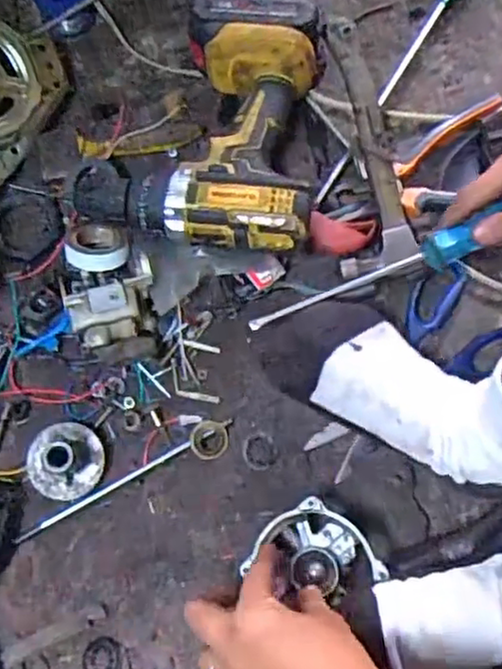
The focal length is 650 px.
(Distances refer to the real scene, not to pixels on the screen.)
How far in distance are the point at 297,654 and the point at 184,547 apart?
0.556 ft

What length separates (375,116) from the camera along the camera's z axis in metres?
0.57

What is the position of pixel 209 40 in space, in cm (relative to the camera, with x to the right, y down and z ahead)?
(-3.6, -25.2, 55.0)

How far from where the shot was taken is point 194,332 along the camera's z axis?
1.774 feet

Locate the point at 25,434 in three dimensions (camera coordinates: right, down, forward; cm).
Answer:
(-18.3, 8.1, 51.5)

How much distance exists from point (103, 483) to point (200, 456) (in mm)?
79

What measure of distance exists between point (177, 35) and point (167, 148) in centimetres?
13.7

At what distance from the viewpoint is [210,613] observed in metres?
0.40

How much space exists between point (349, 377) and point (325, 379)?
1.7cm

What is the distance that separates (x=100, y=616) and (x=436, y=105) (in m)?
0.53

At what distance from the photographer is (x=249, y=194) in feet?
1.66

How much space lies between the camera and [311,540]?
1.561 feet

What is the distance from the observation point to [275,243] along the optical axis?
1.697 feet

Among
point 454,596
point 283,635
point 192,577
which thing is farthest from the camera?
point 192,577

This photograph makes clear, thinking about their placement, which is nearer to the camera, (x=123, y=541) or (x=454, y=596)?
(x=454, y=596)

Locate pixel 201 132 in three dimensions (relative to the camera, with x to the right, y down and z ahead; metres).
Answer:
(-0.045, -0.182, 0.580)

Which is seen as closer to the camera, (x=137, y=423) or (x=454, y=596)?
(x=454, y=596)

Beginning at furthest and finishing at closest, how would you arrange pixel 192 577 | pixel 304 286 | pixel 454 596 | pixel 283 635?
1. pixel 304 286
2. pixel 192 577
3. pixel 454 596
4. pixel 283 635

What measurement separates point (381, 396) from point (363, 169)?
234 mm

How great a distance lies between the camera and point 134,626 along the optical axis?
48.0cm

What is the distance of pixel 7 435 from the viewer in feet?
1.68

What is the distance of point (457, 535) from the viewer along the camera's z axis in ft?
1.62

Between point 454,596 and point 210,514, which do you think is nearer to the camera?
point 454,596
